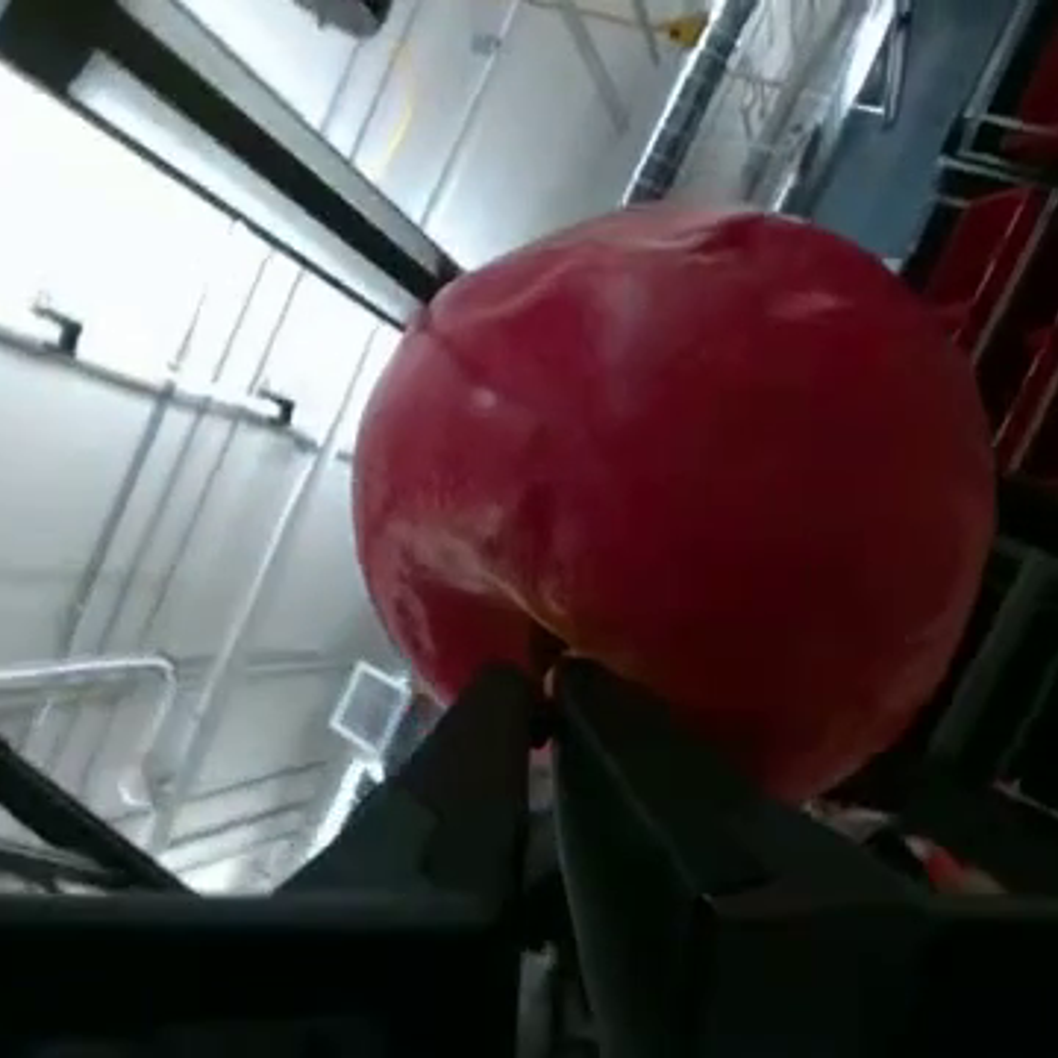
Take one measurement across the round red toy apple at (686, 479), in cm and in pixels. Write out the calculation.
Real span ≈ 7.7 cm
Edges: (378, 390), (979, 564)
Span in pixels = sqrt((979 - 378)^2 + (564 - 390)^2) = 626 px
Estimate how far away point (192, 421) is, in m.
2.893
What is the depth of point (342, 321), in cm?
324.0
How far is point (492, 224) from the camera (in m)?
3.685
